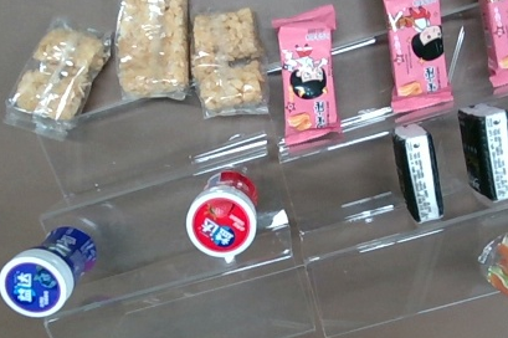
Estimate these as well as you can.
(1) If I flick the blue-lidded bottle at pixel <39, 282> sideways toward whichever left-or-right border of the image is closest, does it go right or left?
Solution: Left.
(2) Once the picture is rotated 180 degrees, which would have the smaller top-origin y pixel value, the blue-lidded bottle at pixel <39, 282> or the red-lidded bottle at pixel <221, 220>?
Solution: The blue-lidded bottle.
